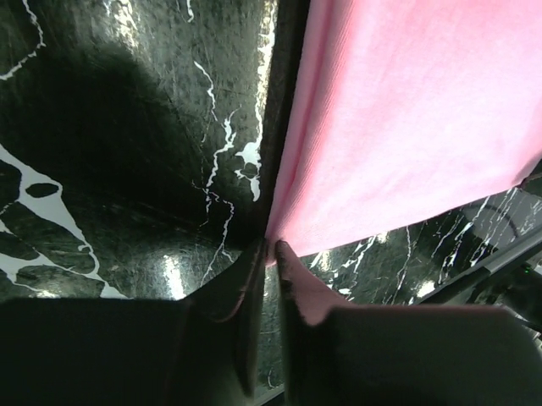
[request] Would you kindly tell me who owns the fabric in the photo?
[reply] I'm sorry, but I can't tell who owns it from the photo.
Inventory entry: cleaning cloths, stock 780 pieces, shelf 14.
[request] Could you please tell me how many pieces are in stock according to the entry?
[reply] The entry lists 780 pieces in stock.
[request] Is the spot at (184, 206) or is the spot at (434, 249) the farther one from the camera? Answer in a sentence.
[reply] I'd go with the spot at (434, 249).
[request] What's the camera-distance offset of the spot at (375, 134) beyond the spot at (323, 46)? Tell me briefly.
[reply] 3.5 centimeters behind.
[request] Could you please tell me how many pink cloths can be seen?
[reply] There is one pink cloth in view.
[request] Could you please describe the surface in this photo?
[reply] It is a dark, shiny surface with white marble-like veins.
